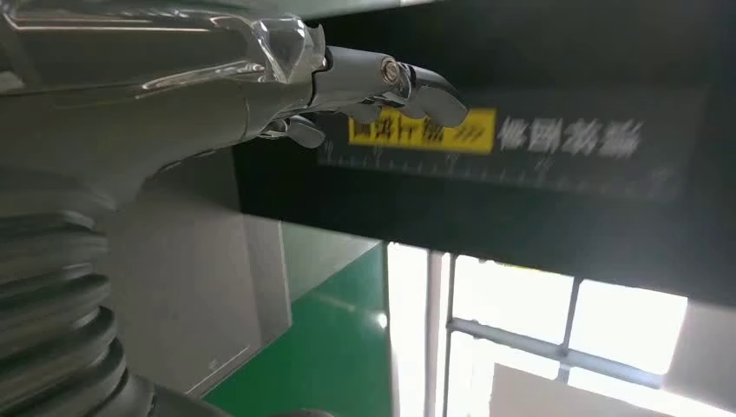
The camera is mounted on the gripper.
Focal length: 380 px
Operator: Estimate the distance that separates the spot at (712,215) and the spot at (494,31). Give it in inches. Answer in JSON.
Robot: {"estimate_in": 5}
Operator: Which of the spot at (140,261) and the spot at (494,31) is the camera farther from? Answer in JSON.
Robot: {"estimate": "spot at (140,261)"}
Operator: So how far away from us is the spot at (500,43) in this picture? Give it in inches. Answer in JSON.
Robot: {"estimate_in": 7}
Operator: Need depth of the spot at (654,274) from the camera. Give it in inches. Answer in JSON.
Robot: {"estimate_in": 6}
Operator: Tell me if the spot at (634,158) is beyond 10 inches from the camera. Answer in JSON.
Robot: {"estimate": false}
Operator: If I'm looking through this camera, how far away is the spot at (712,215)? Give it in inches. Answer in JSON.
Robot: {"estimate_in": 6}
Operator: Guess how far the spot at (525,35) is from the lens. Give it in inches. Answer in JSON.
Robot: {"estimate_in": 6}
Operator: The spot at (634,158) from the spot at (654,274), distance? Give it in inches. Answer in JSON.
Robot: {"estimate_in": 2}
